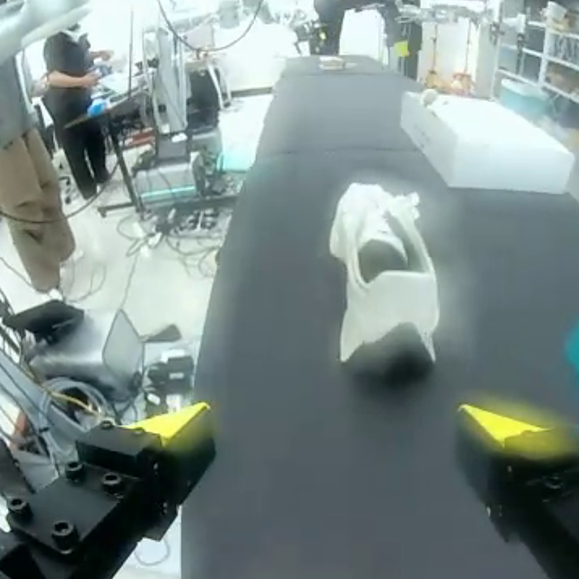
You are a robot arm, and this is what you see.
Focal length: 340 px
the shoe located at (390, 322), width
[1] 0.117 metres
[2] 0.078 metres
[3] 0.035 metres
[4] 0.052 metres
2
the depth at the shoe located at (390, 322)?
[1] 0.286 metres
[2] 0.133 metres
1
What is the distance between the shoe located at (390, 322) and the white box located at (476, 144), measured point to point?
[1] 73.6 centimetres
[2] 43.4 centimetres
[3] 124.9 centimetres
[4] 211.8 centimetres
2
